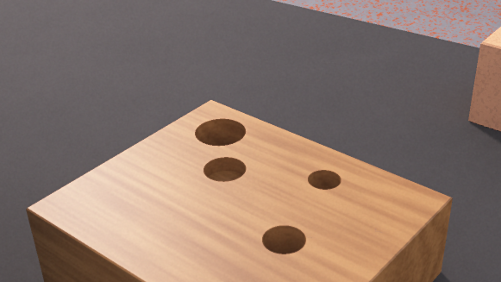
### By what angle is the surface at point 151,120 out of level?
approximately 0°

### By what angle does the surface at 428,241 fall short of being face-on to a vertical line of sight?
approximately 90°

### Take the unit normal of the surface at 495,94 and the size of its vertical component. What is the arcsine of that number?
approximately 0°

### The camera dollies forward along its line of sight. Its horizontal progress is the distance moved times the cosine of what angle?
approximately 33°

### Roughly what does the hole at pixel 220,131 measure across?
approximately 2 cm

